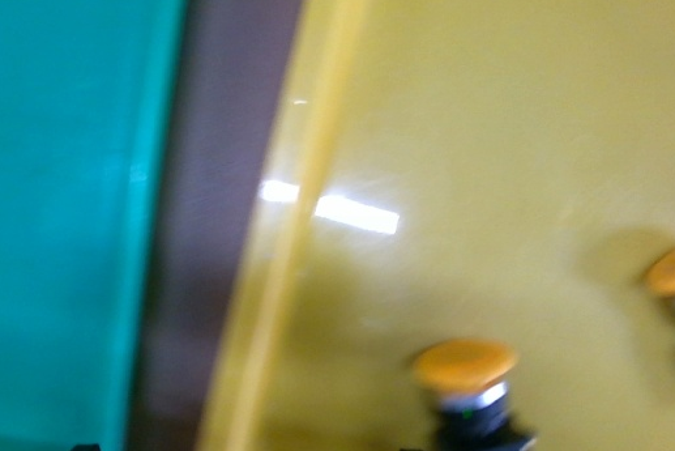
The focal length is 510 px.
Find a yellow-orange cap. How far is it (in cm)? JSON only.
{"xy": [457, 366], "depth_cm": 20.8}
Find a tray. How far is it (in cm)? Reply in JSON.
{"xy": [483, 173], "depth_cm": 22.3}
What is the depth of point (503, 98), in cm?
22.1
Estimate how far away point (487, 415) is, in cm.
20.3
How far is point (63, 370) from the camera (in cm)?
22.9
